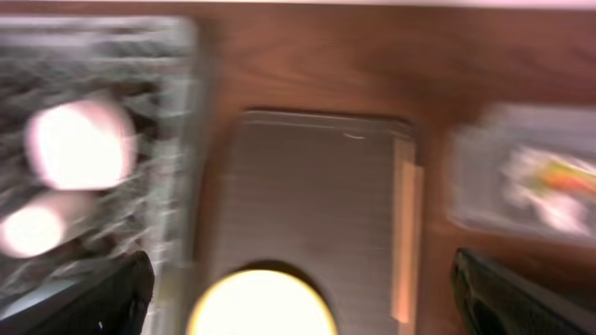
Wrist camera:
The plate at 256,302 sits on which side of the fingers, left or right?
Left.
I need the approach-axis distance from the fingertips to the plate at 256,302. (Unit: cm)
22.2 centimetres.
How far is the plate at 256,302 from the tool's pointing line, up or down, in the wrist camera image? (Unit: cm)
Down 26.6 centimetres.
